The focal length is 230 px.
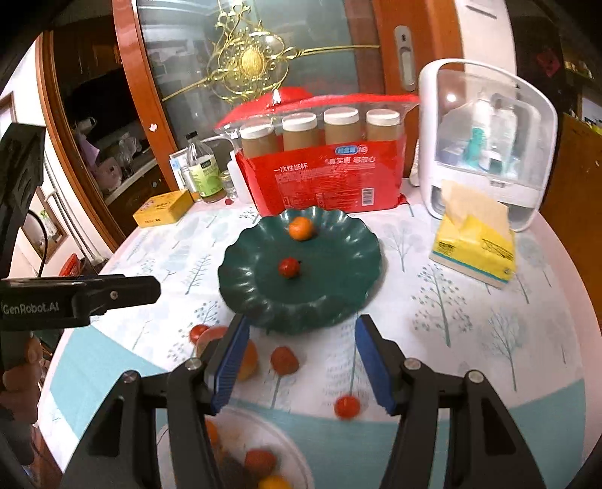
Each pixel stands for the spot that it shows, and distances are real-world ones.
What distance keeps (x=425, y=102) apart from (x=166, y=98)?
66.5 cm

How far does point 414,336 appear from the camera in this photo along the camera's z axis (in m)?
0.241

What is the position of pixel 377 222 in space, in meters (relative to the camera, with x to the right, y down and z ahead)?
(0.137, -0.066, 0.399)

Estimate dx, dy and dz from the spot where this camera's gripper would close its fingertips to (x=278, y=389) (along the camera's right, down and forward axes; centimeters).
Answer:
(-2.7, 11.0, 9.8)

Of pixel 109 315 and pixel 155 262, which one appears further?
pixel 155 262

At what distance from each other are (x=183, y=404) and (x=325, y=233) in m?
0.357

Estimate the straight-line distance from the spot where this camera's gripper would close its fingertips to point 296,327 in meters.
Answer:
0.137

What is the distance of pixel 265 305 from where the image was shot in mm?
305

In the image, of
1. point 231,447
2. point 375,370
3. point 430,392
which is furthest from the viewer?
point 231,447

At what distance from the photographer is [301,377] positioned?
0.765 feet

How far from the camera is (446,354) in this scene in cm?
21.3

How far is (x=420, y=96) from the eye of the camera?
0.927 feet

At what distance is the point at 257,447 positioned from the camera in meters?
0.179

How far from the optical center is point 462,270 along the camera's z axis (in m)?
0.279

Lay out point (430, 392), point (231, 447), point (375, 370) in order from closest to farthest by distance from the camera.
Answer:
1. point (430, 392)
2. point (375, 370)
3. point (231, 447)

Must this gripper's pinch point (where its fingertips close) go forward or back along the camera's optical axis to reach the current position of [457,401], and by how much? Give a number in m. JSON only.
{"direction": "back", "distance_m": 0.070}

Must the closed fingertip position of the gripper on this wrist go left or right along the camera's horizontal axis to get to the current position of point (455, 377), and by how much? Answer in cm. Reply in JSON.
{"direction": "right", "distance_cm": 6.0}

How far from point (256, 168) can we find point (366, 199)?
7.94 inches

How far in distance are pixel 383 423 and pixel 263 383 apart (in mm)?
140

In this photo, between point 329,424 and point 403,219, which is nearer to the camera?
point 329,424

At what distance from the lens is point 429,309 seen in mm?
260

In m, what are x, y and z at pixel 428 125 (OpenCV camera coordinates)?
(0.200, -0.212, 0.279)

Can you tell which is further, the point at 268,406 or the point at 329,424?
the point at 268,406

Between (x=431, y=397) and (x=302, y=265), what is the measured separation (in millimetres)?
296

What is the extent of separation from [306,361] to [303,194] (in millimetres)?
274

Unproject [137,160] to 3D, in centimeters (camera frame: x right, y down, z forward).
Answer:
(-118.3, -70.8, 122.4)

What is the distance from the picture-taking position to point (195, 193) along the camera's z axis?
590mm
